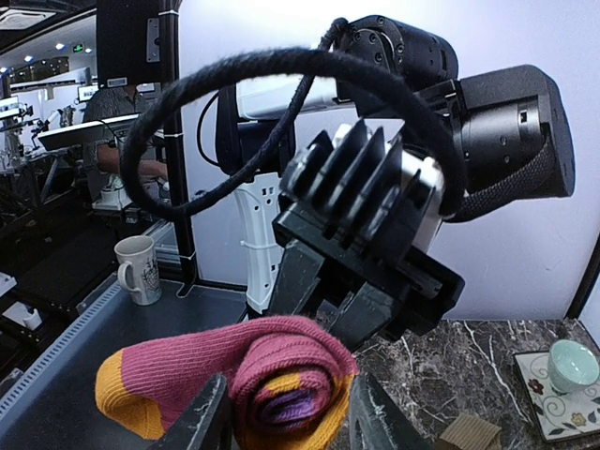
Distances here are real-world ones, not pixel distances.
Operator: How far do you reckon the spot at 522,275 is from the spot at 367,22?
Robot: 70.0 centimeters
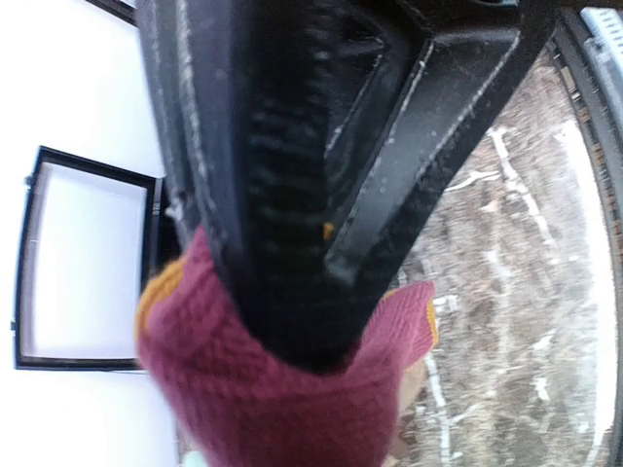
Operator: How far do you reckon the spot at 471,290 is from the spot at 117,186?
Robot: 59.9 centimeters
